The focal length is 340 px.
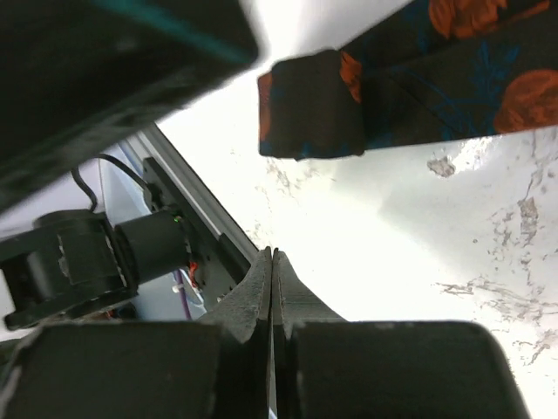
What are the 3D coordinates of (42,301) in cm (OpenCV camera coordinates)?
(-17.1, 6.6, 24.6)

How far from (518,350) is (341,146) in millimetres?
109

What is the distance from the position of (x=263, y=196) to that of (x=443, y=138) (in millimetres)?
138

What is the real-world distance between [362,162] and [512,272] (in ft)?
0.256

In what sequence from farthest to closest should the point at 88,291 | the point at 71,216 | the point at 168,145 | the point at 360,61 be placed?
the point at 168,145 > the point at 71,216 > the point at 88,291 > the point at 360,61

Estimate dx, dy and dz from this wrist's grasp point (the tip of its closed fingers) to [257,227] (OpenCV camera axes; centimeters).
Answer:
(-1.3, -0.8, 11.1)

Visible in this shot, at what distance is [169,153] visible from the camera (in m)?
0.352

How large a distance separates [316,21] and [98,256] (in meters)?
0.234

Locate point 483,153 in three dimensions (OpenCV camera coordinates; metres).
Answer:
(0.076, -0.021, 0.125)

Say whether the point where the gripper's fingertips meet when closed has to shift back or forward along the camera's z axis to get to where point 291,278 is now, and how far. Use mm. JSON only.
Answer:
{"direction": "back", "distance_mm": 40}

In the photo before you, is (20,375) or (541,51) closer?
(20,375)

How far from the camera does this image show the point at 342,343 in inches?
1.30

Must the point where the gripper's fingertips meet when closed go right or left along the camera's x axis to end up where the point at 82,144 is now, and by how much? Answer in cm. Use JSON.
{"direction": "left", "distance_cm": 2.5}

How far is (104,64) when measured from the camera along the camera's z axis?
45mm

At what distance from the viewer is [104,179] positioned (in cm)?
60.5

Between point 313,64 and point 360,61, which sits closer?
point 313,64

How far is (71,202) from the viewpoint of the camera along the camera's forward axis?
0.552m

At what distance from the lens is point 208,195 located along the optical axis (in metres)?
0.311

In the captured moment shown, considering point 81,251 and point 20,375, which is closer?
point 20,375

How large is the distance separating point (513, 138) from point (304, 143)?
7.2cm

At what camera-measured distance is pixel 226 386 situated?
39 mm

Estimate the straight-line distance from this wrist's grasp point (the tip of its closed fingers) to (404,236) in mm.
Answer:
64

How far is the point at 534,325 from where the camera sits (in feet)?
0.419

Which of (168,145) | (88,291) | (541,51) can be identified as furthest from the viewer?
(168,145)

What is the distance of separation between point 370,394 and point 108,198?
0.668 m

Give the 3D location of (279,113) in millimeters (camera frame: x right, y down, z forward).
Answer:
(1, -37, 131)

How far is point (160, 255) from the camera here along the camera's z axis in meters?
0.314
